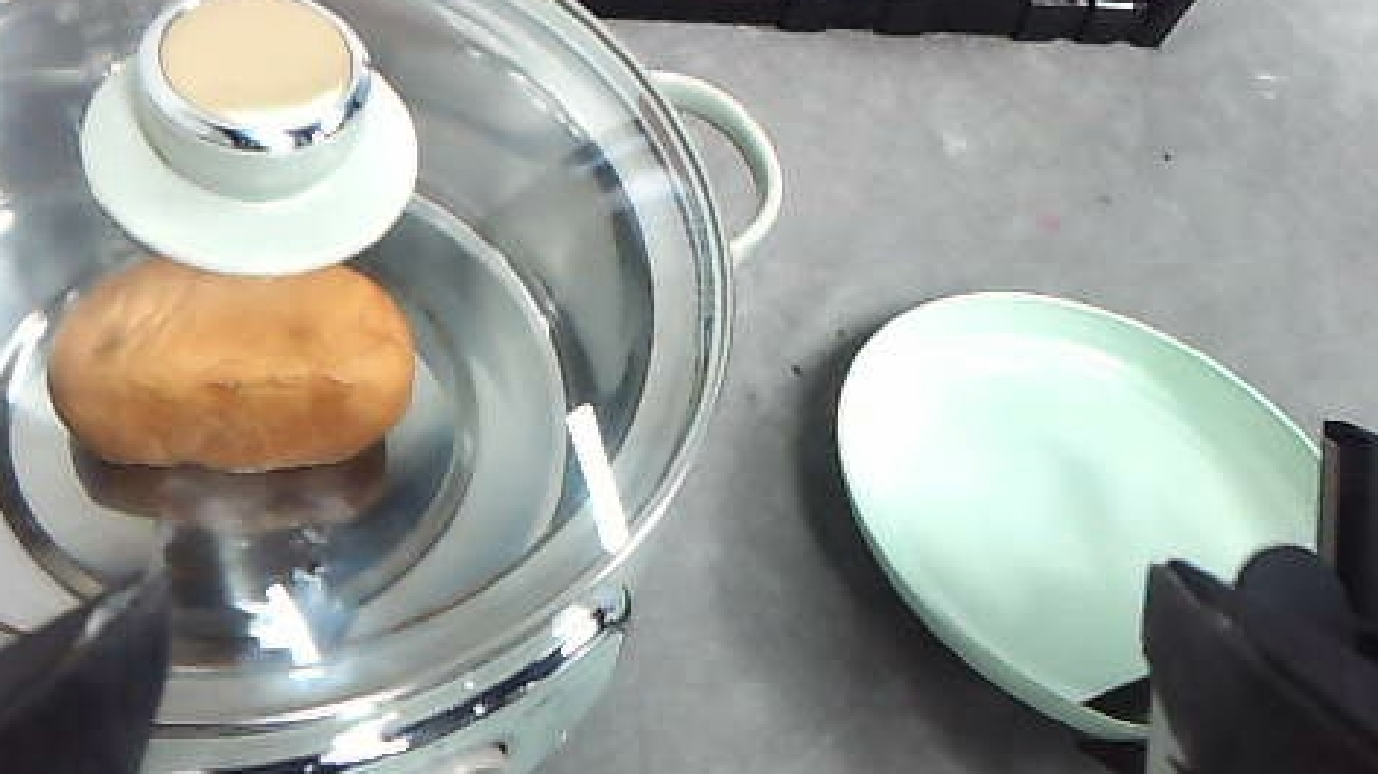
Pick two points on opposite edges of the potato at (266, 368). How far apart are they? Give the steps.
Real size ≈ 9.2 cm
Edge pixels: (50, 361), (412, 373)
Size in pixels = √((412 - 50)² + (373 - 361)²) = 362 px
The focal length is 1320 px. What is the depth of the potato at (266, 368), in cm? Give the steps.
Distance = focal length × real size / size in pixels = 1320 × 9.2 / 362 = 33.5 cm
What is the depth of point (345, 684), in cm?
27.3
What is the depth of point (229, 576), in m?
0.379
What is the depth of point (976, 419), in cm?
51.9
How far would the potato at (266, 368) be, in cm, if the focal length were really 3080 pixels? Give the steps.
Distance = focal length × real size / size in pixels = 3080 × 9.2 / 362 = 78.3 cm
